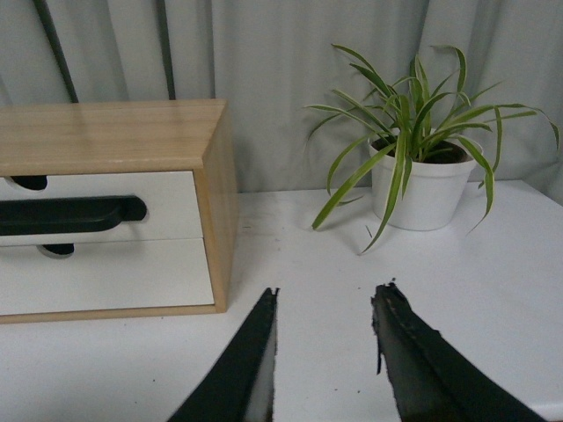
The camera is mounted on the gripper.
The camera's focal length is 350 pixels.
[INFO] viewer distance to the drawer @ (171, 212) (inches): 13.9
